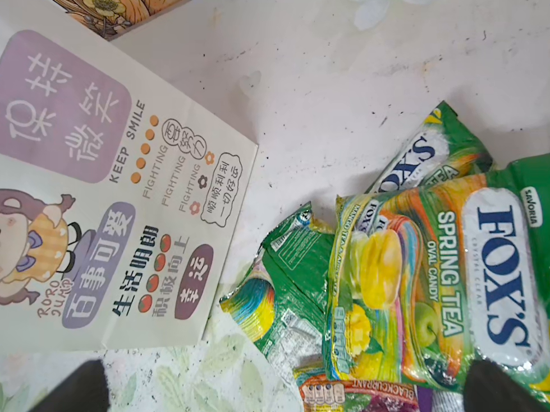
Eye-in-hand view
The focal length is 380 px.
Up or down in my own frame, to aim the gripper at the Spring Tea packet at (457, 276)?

down

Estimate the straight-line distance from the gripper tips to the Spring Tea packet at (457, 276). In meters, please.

0.172

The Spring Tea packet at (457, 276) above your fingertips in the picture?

yes

